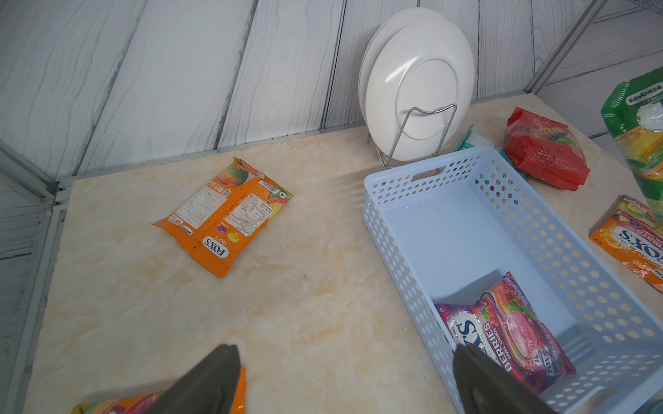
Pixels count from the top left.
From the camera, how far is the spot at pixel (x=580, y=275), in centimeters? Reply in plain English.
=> Seen from the camera, the spot at pixel (x=580, y=275) lies at a depth of 32 centimeters.
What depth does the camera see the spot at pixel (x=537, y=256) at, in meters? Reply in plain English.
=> The camera sees the spot at pixel (x=537, y=256) at a depth of 0.36 meters.
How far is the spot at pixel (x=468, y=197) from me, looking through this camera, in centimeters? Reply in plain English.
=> The distance from the camera to the spot at pixel (x=468, y=197) is 43 centimeters.
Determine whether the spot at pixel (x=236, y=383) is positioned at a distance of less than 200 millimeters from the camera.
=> yes
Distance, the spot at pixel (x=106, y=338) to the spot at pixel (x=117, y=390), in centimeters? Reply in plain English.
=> As the crow flies, the spot at pixel (x=106, y=338) to the spot at pixel (x=117, y=390) is 6 centimeters.
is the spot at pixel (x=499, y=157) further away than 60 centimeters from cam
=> no
